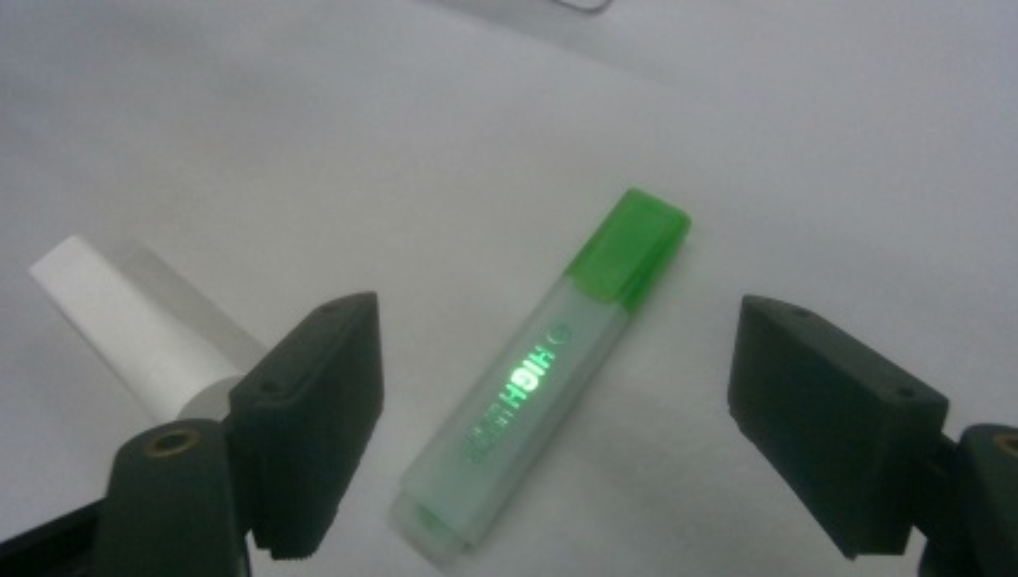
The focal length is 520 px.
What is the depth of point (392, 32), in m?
0.236
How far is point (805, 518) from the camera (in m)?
0.131
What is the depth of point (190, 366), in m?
0.141
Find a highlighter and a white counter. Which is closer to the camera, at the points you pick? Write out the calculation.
Highlighter: at (546, 361), depth ≈ 14.2 cm
White counter: at (843, 145), depth ≈ 18.4 cm
Compare the depths: 14.2 < 18.4
Closer to the camera: highlighter
